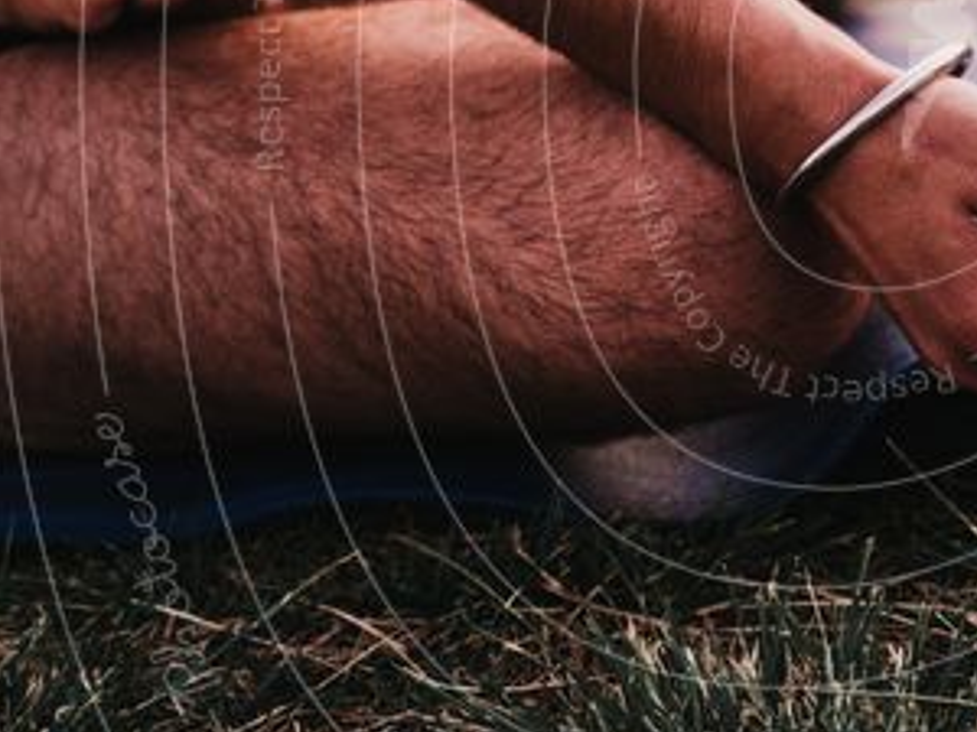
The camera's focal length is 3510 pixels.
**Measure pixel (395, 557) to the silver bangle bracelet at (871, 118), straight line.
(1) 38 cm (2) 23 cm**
2

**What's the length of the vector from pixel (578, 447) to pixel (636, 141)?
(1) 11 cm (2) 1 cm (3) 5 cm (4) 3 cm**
1

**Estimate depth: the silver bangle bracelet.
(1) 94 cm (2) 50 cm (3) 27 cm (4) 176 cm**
1

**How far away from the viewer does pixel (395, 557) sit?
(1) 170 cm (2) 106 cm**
2

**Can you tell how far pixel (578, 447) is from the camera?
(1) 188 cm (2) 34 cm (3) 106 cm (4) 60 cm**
3

